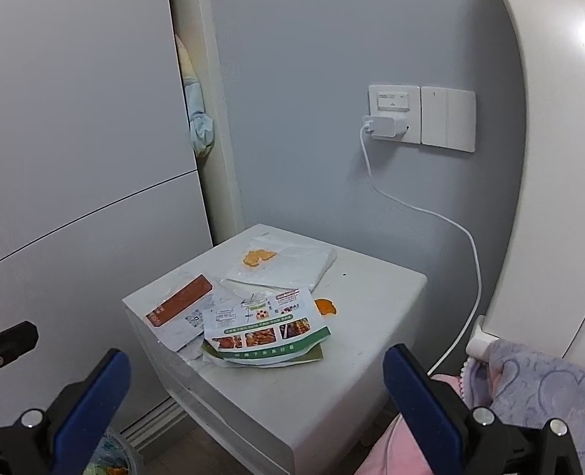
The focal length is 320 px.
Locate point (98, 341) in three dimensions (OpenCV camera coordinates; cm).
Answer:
(-41.0, 21.6, 55.1)

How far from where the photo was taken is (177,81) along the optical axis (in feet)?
1.866

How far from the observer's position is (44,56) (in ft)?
1.119

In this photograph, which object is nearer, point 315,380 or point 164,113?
point 315,380

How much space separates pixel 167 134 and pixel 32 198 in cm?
29.9

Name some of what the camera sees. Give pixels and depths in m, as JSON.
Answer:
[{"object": "nightstand", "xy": [334, 388], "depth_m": 0.307}, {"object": "packet", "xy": [181, 308], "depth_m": 0.421}]

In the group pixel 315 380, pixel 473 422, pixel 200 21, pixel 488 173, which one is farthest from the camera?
pixel 200 21

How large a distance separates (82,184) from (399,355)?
0.568 m

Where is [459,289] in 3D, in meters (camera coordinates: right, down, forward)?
(0.286, 0.081, 0.474)

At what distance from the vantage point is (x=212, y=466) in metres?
0.653

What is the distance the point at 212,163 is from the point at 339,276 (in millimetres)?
395

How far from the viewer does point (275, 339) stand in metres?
0.365

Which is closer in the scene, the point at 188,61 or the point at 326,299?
the point at 326,299

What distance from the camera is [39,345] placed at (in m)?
0.441

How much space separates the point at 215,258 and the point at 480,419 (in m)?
0.533

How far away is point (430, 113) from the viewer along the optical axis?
0.395 m

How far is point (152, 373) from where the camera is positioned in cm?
68.6

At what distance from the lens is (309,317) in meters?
0.382
